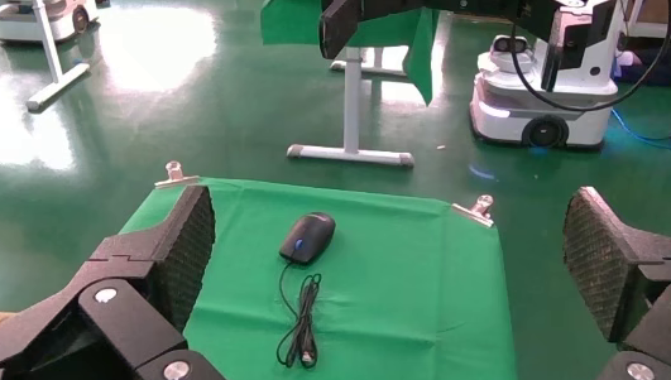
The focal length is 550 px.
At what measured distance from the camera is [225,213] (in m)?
0.88

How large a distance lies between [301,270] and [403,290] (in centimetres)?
14.6

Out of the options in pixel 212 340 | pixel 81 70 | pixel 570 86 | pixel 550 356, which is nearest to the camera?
pixel 212 340

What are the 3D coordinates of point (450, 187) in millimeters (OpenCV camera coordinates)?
(462, -11, 2189)

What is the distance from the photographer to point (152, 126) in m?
2.55

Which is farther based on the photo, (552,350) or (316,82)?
(316,82)

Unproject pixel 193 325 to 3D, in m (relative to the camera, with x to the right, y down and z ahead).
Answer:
(-0.177, 0.170, 0.704)

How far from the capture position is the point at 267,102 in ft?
9.05

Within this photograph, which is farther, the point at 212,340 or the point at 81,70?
the point at 81,70

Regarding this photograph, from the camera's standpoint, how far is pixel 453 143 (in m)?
2.45

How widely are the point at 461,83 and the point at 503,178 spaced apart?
35.78 inches

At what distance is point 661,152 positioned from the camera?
240.3 centimetres

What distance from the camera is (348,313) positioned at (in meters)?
0.72

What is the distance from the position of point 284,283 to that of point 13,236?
1.55 meters

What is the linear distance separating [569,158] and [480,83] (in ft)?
1.69

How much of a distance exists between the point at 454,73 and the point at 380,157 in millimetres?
1026

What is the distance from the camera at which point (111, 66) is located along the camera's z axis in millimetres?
3083

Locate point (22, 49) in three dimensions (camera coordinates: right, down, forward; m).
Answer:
(-1.810, -0.814, 3.213)

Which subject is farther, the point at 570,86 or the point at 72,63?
the point at 72,63

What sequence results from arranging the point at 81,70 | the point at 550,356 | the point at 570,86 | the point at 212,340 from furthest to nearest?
1. the point at 81,70
2. the point at 570,86
3. the point at 550,356
4. the point at 212,340

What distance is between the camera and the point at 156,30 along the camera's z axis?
11.565ft

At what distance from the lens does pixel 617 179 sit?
2.22 m

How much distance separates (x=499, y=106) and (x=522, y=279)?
0.90 m
